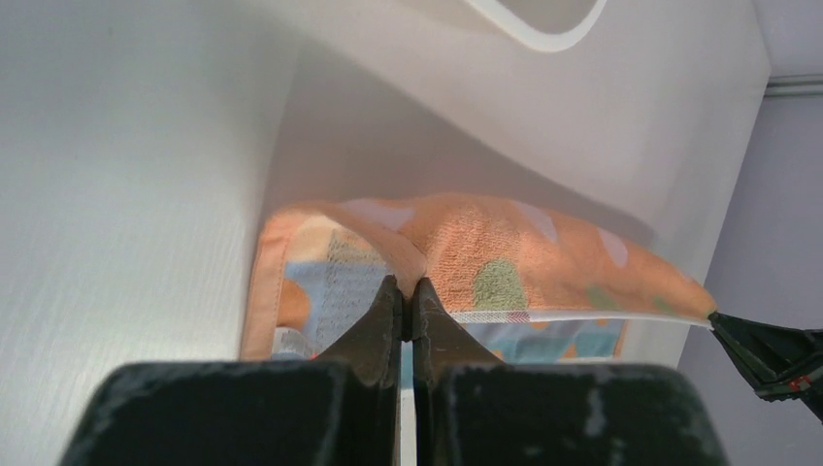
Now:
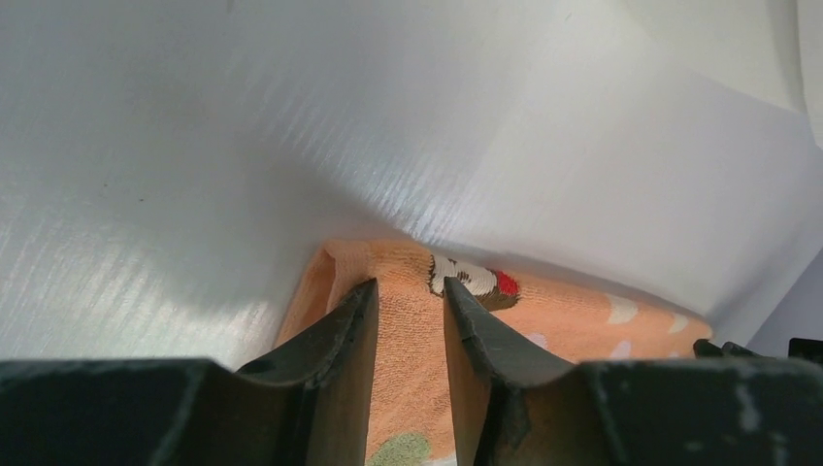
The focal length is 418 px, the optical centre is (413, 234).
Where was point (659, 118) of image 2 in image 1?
[479, 78]
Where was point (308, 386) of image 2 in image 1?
on the gripper
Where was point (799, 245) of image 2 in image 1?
[705, 183]
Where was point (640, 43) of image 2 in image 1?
[431, 24]
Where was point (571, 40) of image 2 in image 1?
[368, 28]
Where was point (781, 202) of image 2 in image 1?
[656, 142]
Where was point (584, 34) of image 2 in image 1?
[379, 23]
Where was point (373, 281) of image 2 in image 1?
on the gripper
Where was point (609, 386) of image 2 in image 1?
on the gripper
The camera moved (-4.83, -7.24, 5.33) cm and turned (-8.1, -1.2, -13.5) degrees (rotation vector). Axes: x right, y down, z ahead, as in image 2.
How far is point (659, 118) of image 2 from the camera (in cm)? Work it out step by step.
Same point in image 1: (479, 78)
Lens distortion: small
Without the rotation = (479, 78) rotated by (8.1, 1.2, 13.5) degrees = (537, 29)
Parallax in x = 537 − 659 = -122 px
Pixels from centre = 537 − 413 = 124 px
Depth = (focal length × move right − pixels from centre × move ahead) / parallax = (418 × (-4.83) − 124 × 5.33) / (-122) = (-2018.94 − 660.92) / (-122) = -2679.86 / (-122) = 22.0 cm
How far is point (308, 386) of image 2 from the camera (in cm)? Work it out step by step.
Same point in image 1: it moves with the camera, so can't triangulate
Estimated depth ≈ 5.6 cm
